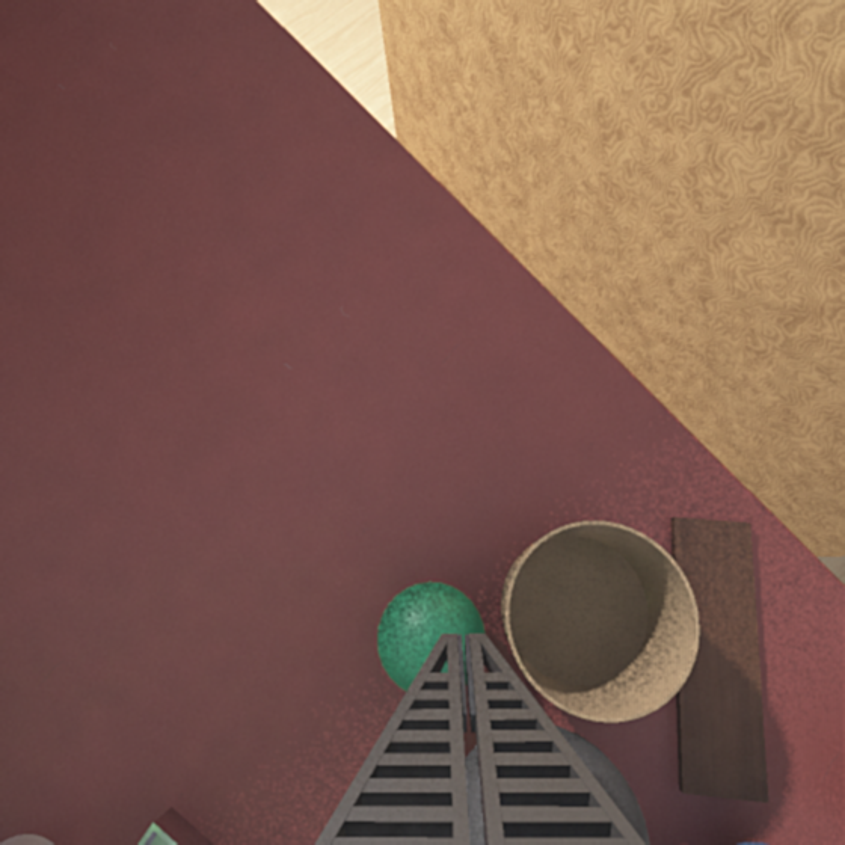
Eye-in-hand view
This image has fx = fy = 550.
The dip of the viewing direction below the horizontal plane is 75°.
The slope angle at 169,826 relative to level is 89°.
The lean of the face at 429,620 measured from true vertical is 67°.
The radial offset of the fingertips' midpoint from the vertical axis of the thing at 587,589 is 5.0cm.
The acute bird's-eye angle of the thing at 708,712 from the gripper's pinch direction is 85°.
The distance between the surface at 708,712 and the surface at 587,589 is 6.5cm.
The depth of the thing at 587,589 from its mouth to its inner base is 4.2cm.
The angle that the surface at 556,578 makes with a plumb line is 90°.
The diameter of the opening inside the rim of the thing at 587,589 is 6.5cm.
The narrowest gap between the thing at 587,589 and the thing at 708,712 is 1.0cm.
